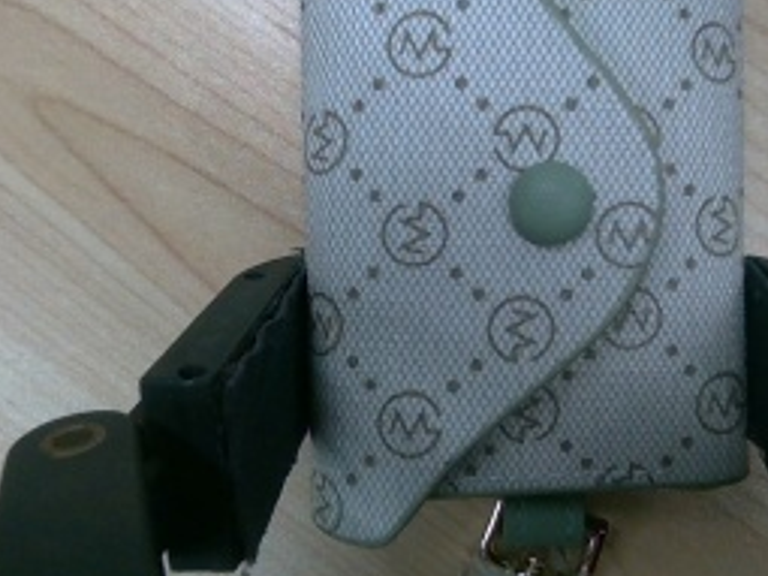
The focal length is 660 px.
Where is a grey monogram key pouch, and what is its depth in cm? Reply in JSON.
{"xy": [525, 197], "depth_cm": 7.3}
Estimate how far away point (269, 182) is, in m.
0.109
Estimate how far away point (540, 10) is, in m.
0.072
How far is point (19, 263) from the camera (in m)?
0.109
